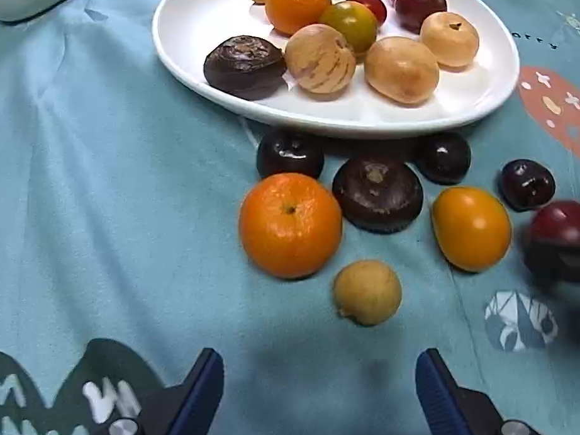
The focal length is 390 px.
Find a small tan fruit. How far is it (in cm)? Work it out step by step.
Position in the image: (367, 291)
Opposite edges: (332, 293), (402, 293)
Size in the image = 402 − 332 = 70 px
Real size ≈ 2.9 cm
Distance from the camera = focal length × real size ÷ size in the image = 390 × 2.9 ÷ 70 = 16.2 cm
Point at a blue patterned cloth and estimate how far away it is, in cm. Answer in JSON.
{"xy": [67, 233], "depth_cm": 17.0}
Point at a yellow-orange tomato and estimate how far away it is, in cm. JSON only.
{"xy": [471, 228], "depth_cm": 16.4}
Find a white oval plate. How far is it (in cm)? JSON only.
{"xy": [174, 19], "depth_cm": 22.0}
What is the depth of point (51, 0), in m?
0.261
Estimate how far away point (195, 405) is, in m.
0.089
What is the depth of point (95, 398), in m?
0.140
